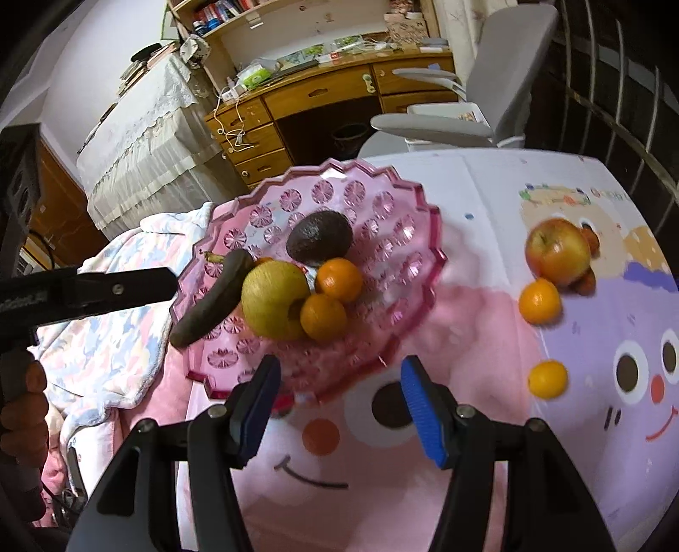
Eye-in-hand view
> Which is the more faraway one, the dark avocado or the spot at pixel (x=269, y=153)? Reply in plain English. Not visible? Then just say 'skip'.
Checking the dark avocado against the spot at pixel (x=269, y=153), the farther from the camera turns out to be the spot at pixel (x=269, y=153).
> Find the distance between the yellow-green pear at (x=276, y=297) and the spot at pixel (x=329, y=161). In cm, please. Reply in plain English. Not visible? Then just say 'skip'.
The estimated distance from the spot at pixel (x=329, y=161) to the yellow-green pear at (x=276, y=297) is 17.7 centimeters.
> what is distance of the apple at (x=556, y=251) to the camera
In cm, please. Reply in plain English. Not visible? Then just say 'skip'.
In camera coordinates, the apple at (x=556, y=251) has a depth of 15.8 centimeters.
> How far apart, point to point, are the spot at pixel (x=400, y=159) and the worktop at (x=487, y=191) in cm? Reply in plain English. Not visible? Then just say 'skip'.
A straight line from the spot at pixel (x=400, y=159) to the worktop at (x=487, y=191) would be 14.9 centimeters long.
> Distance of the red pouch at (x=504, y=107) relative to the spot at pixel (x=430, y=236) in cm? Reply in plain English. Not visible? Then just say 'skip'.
skip
